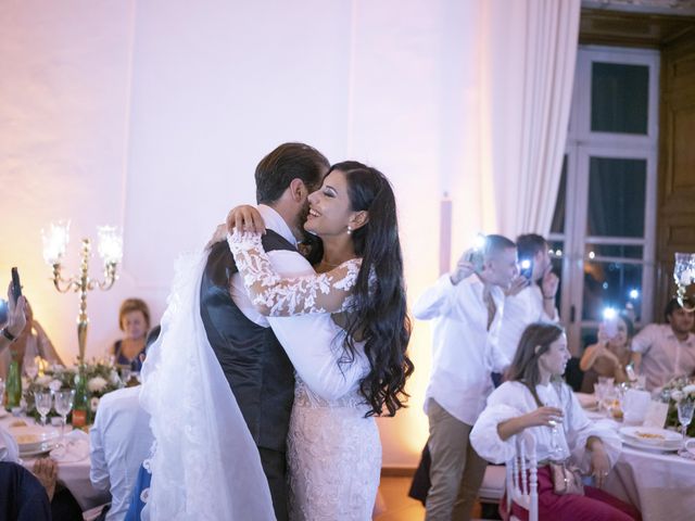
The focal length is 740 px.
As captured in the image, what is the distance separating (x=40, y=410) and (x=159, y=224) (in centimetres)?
240

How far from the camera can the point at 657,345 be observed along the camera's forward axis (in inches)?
215

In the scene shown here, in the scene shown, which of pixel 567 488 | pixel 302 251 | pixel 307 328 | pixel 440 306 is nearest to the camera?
pixel 307 328

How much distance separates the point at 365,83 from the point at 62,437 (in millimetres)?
3396

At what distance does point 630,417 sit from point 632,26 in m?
3.54

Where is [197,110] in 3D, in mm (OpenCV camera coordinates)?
(-1109, -1109, 5449)

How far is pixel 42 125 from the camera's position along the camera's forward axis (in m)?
5.36

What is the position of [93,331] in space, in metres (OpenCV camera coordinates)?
(-1.85, 0.52, 5.38)

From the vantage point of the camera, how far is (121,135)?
212 inches

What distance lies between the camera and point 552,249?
20.8 ft

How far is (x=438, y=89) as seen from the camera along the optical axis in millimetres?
5516

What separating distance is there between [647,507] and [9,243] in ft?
14.7

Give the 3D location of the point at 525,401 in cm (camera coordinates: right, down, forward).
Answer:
(79, 63, 329)

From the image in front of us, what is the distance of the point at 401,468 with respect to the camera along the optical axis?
540 cm

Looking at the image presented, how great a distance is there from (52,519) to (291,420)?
1165mm

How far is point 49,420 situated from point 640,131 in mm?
5275

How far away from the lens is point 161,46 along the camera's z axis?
542 cm

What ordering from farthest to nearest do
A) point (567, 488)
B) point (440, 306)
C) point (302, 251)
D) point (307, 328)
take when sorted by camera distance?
point (440, 306)
point (567, 488)
point (302, 251)
point (307, 328)

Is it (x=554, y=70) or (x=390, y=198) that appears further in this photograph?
(x=554, y=70)

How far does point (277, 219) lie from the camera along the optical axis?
79.5 inches

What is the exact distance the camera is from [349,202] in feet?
6.70

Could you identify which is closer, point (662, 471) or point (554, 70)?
point (662, 471)

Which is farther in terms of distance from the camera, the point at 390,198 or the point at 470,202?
the point at 470,202
